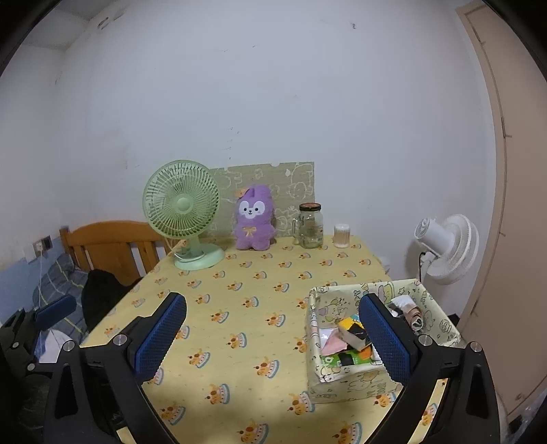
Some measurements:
**is the camera less than 30 centimetres away from the spot at (245, 275)
Write 1 for yes and 0 for no.**
0

**Please report the distance between the lens and the white fan at (444, 249). Report lengths in cm. Use a full sentence.**
The white fan at (444, 249) has a depth from the camera of 59.3 centimetres.

**The small cotton swab tub at (342, 236) — depth in cm? Use a full sentence.**
In this image, the depth of the small cotton swab tub at (342, 236) is roughly 67.7 centimetres.

**what's the real distance the white fan at (444, 249) to the small cotton swab tub at (342, 236)
Report lengths in cm. Use a full sentence.**
The straight-line distance between the white fan at (444, 249) and the small cotton swab tub at (342, 236) is 42.6 centimetres.

**Quick one: the table at (260, 283) nearer the lens than the box at (315, 342)? Write 1 for yes and 0 for no.**
0

**In this picture, how far from the camera is the purple plush toy at (255, 219) in cm? Use a full sentence.**
The estimated depth of the purple plush toy at (255, 219) from the camera is 69.7 centimetres.

**Next, the distance between the green desk fan at (183, 219) and the purple plush toy at (255, 219). Report lengths in cm. Use a full sentence.**
The vector from the green desk fan at (183, 219) to the purple plush toy at (255, 219) has a length of 25.0 centimetres.

